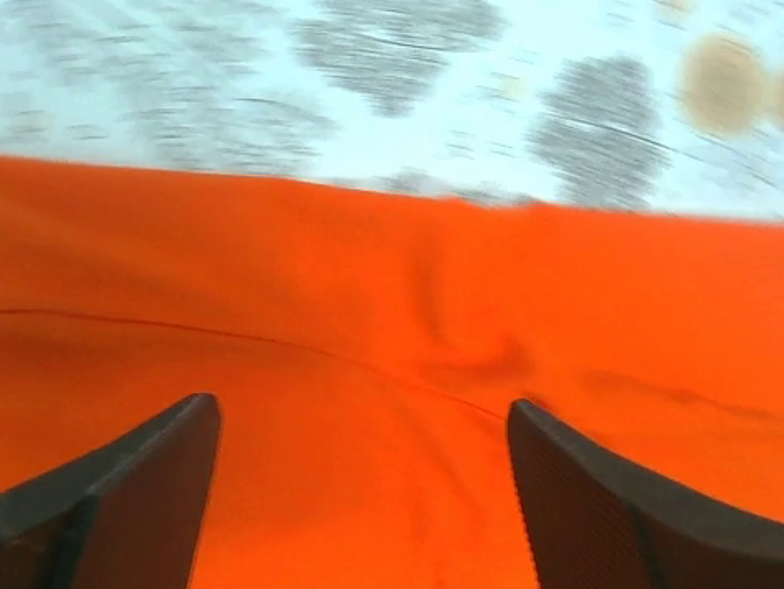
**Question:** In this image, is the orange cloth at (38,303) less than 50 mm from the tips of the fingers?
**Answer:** no

